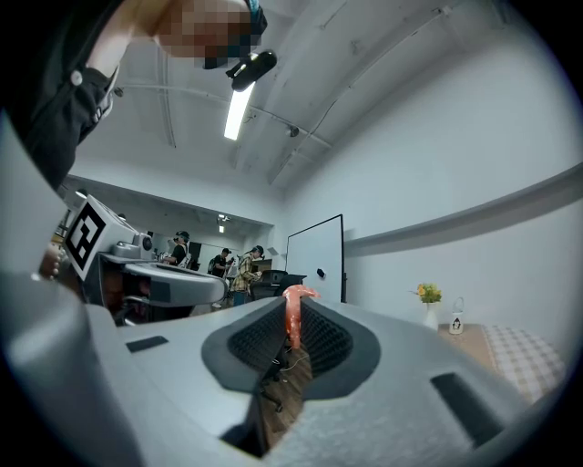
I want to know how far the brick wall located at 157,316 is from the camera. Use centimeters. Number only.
No brick wall visible
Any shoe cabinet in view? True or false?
False
The surface at 266,224 and the surface at 190,203: which is further from the camera?
surface at 266,224
What's the distance from my viewpoint to the shrimp located at 294,315 in centimeters? Number only.
10
